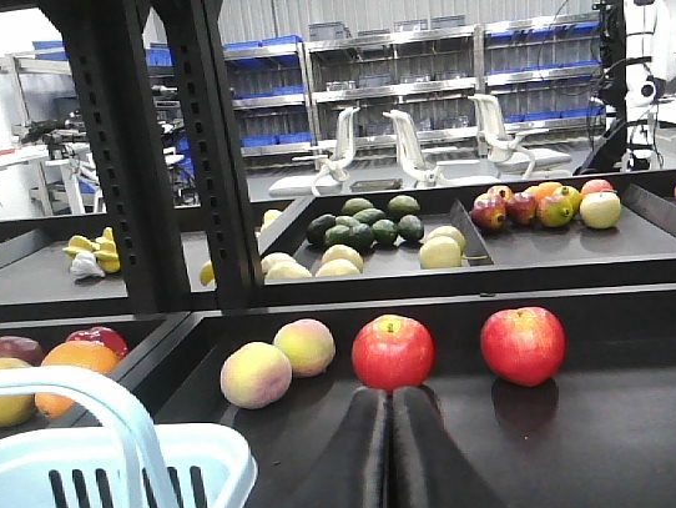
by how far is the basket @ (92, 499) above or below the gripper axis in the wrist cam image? 21.9 centimetres down
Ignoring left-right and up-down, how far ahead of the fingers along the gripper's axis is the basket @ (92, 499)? 24.1 centimetres
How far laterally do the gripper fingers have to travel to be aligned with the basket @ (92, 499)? 19.5 centimetres to the left
